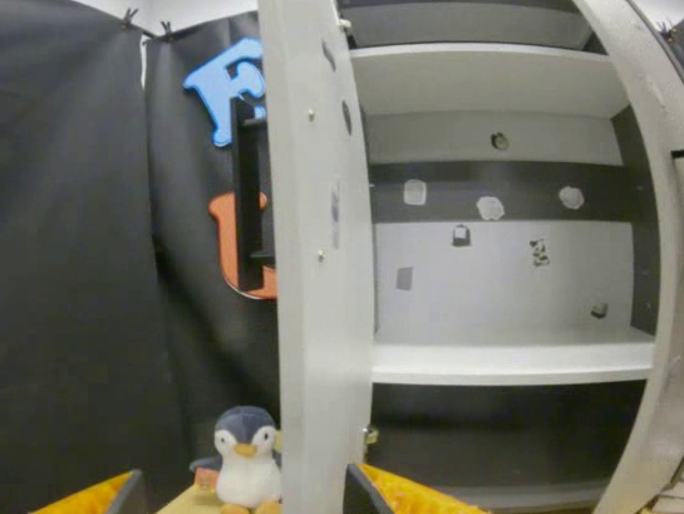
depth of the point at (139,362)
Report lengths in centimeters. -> 88.3 centimeters
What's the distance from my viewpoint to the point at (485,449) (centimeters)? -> 52.5 centimeters
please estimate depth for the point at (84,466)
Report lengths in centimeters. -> 67.8 centimeters
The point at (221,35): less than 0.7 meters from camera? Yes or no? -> No
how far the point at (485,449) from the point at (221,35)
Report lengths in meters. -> 1.321 meters
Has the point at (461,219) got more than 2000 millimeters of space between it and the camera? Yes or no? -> No
